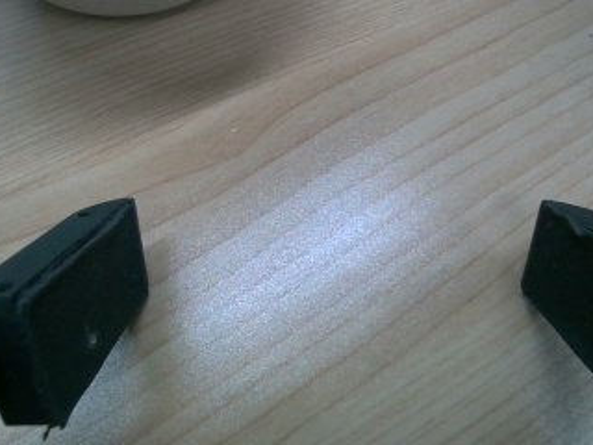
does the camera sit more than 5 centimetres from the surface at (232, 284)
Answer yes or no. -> yes
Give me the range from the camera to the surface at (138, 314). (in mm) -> About 96 millimetres from the camera.
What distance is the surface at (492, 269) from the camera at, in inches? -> The camera is 3.9 inches from the surface at (492, 269).
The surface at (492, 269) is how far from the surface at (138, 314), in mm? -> My estimate is 87 millimetres.
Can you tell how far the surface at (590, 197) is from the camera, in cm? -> The depth is 10.6 centimetres.
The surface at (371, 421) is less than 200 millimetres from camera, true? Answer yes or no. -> yes
